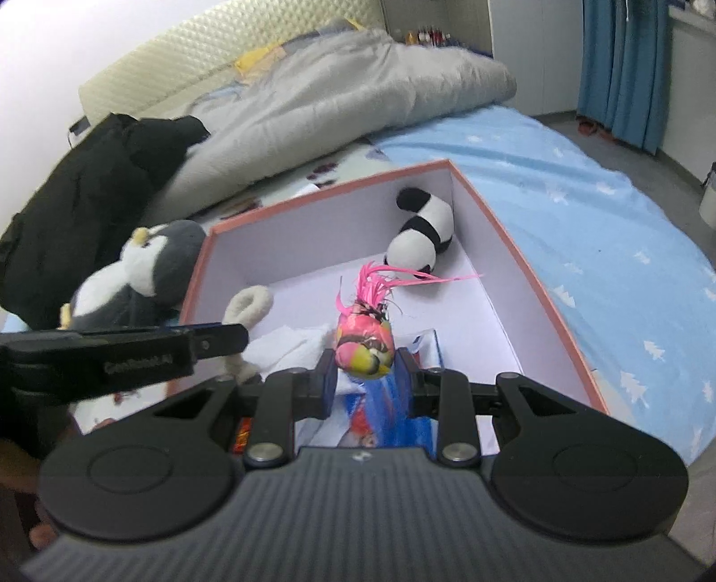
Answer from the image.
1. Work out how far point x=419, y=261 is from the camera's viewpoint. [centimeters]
35.7
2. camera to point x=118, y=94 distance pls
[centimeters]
129.8
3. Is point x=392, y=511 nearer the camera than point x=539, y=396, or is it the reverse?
point x=392, y=511
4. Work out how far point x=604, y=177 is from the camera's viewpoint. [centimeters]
46.4
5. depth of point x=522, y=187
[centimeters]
48.2
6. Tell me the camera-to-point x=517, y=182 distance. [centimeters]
49.3
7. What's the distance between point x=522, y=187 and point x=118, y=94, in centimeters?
206.5
